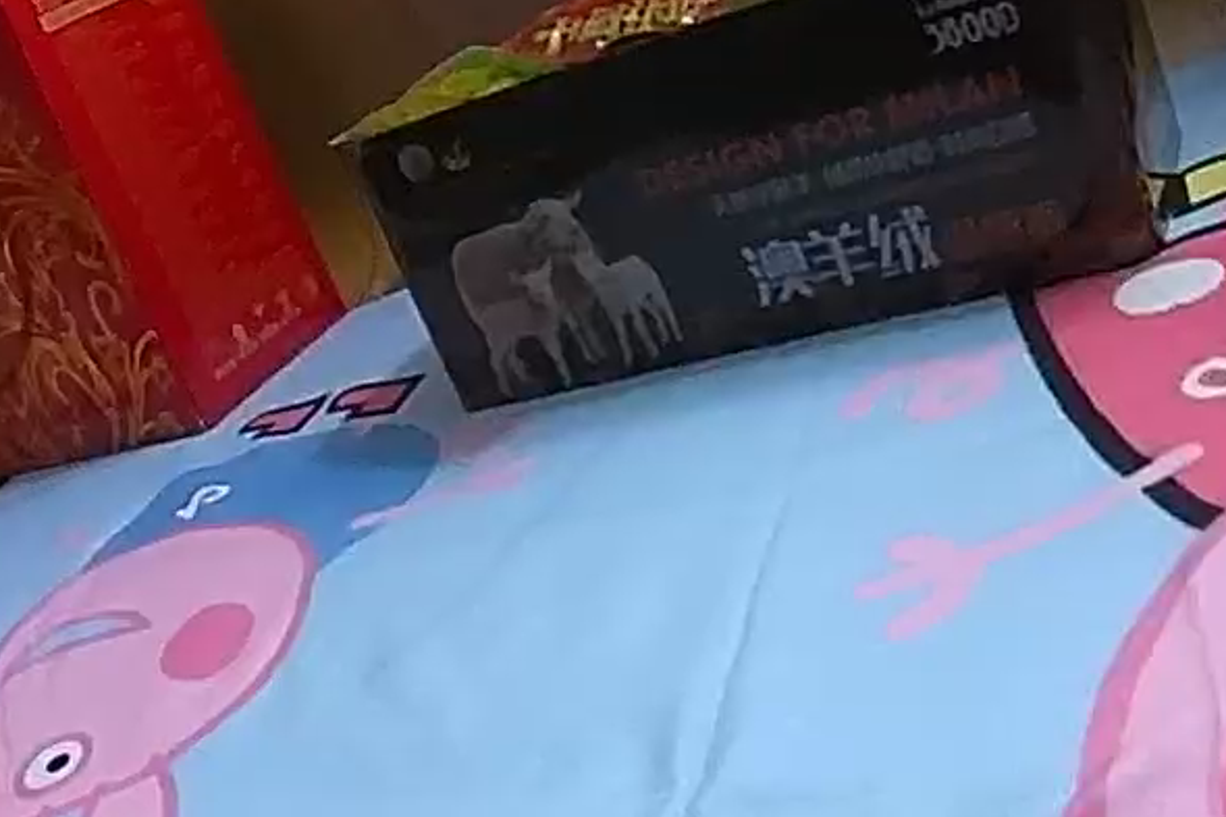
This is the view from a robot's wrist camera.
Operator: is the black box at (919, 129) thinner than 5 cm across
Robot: No.
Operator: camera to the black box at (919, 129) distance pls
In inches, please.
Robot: 13.7
